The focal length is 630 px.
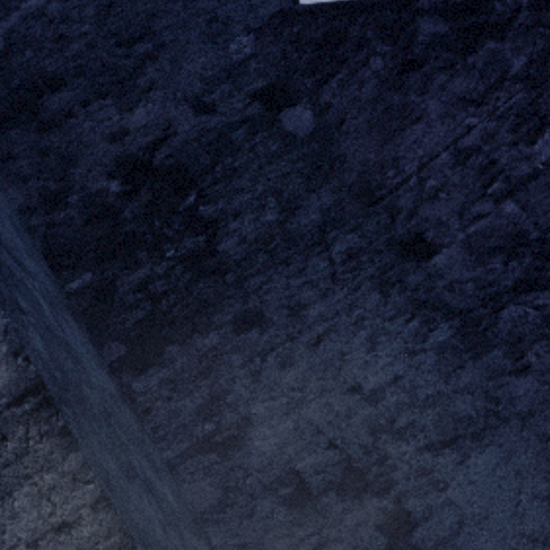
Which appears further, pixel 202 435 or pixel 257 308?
pixel 257 308

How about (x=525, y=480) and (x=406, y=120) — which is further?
(x=406, y=120)

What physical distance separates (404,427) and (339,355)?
554mm

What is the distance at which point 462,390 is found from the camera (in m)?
3.93

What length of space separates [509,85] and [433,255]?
0.99 m

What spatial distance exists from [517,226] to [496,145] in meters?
0.46

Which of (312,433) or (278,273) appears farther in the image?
(278,273)

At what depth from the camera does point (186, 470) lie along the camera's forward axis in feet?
12.0

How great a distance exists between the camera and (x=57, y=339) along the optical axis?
6.98 ft

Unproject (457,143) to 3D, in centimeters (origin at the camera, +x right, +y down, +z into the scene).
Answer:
(99, -73, 401)

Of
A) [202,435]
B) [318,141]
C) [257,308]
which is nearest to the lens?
[202,435]

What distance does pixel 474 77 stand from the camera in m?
3.91

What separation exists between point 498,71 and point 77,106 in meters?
2.62

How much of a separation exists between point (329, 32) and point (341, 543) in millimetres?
3131

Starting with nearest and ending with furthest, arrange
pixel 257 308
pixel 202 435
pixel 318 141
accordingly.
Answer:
pixel 202 435 < pixel 257 308 < pixel 318 141

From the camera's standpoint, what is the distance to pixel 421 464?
377 cm

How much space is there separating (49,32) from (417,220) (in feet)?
9.59

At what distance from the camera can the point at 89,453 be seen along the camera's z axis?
1.42m

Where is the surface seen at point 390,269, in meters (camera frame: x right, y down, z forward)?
(0.67, -0.01, 4.13)

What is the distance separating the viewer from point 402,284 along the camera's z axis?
13.5 feet

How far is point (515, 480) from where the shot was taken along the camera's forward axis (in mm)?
3785

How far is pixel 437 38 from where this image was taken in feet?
13.1

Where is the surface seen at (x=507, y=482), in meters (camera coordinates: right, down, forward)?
(1.27, 1.19, 3.78)
